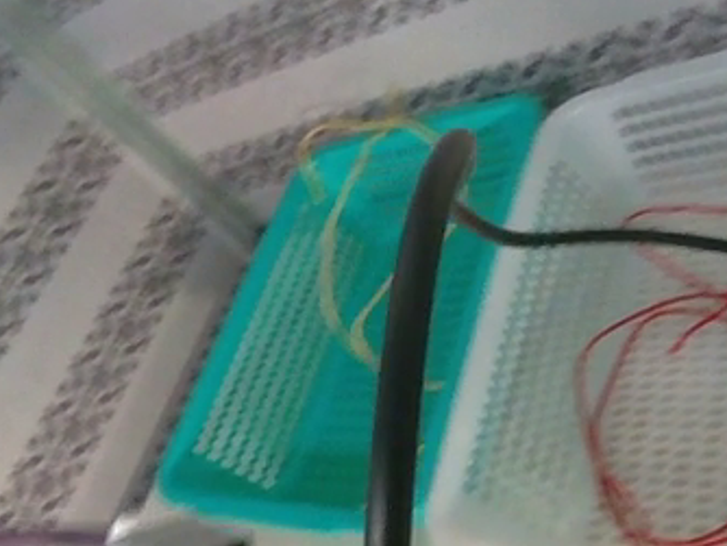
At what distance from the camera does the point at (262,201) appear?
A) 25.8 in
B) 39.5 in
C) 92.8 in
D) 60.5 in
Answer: B)
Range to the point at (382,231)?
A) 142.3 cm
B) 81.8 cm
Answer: B)
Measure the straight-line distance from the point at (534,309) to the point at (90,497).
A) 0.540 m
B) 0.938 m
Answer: A)
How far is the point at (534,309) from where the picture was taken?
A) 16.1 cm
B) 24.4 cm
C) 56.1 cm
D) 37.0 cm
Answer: C)
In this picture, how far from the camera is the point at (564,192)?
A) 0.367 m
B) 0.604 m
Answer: B)
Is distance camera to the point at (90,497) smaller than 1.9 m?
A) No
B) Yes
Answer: B)
